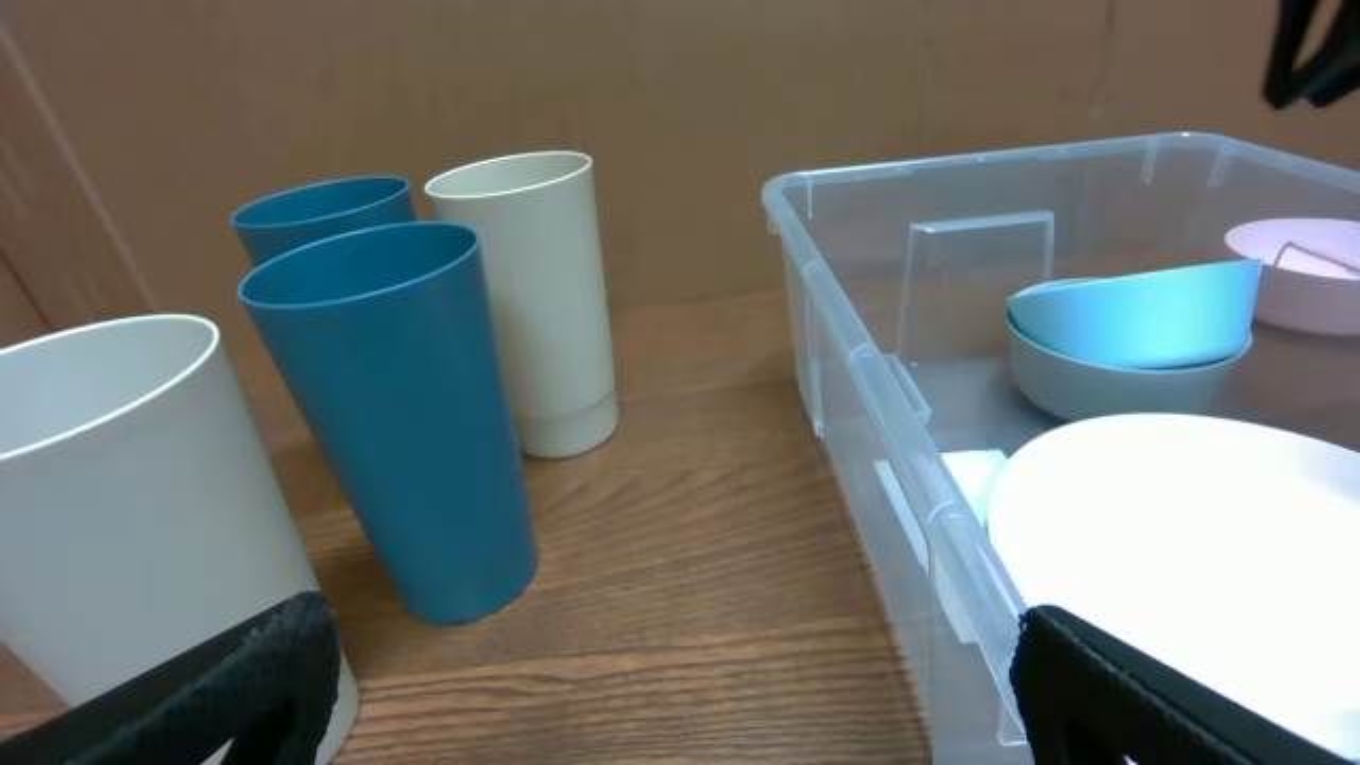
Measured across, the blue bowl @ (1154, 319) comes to 47 mm.
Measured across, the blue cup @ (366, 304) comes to 73 mm.
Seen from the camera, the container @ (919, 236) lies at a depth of 436 mm.
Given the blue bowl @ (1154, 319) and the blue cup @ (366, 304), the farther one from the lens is the blue bowl.
